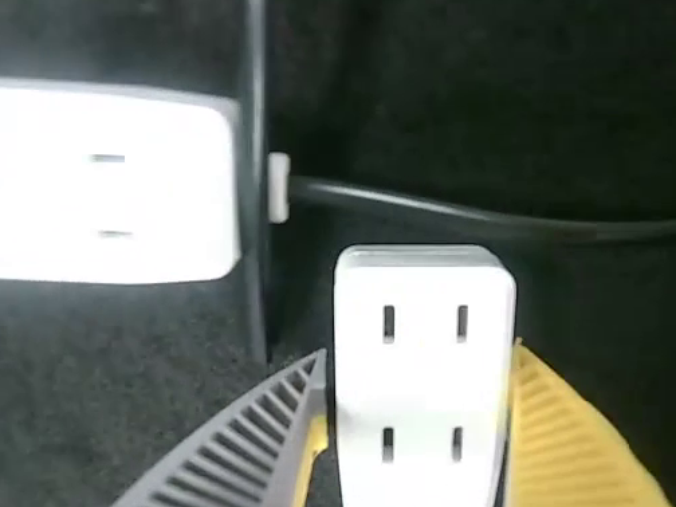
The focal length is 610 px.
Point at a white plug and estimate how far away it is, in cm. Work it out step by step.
Pixel: (423, 310)
Opposite edges: (335, 393), (506, 393)
Apparent span = 506 - 335 = 171 px
Actual span ≈ 3.0 cm
Depth = focal length * actual span / apparent span = 610 * 3.0 / 171 = 10.7 cm
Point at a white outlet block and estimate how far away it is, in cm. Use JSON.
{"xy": [89, 183], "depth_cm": 9.5}
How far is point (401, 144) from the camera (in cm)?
11.1
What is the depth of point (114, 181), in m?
0.095
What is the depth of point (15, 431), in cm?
13.3
